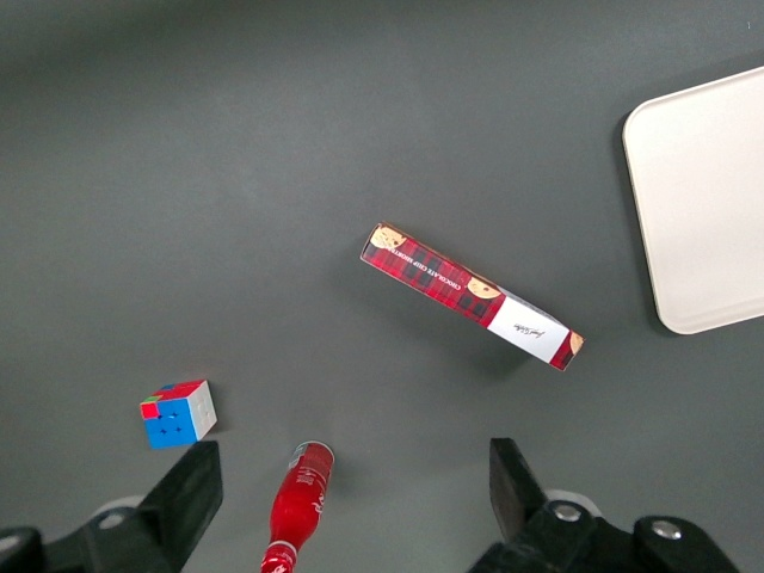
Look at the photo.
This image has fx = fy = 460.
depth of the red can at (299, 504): 45.3 cm.
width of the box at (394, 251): 4.1 cm.
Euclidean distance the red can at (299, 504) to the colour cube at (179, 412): 17.4 cm.
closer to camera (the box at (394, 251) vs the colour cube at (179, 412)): The box.
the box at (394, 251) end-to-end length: 23.2 cm.
